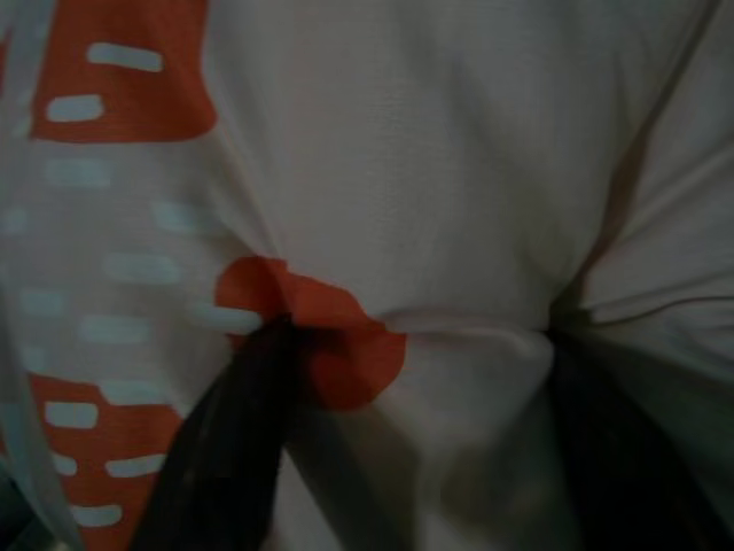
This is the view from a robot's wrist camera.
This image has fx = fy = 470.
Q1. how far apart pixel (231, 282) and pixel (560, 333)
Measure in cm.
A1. 6.9 cm.

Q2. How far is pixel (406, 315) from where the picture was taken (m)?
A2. 0.085 m.

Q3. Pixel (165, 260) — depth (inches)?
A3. 3.7 in.

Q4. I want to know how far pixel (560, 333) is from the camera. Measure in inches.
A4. 3.7 in.

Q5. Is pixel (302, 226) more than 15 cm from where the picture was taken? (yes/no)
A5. No.

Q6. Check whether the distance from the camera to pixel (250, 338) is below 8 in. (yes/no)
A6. Yes.

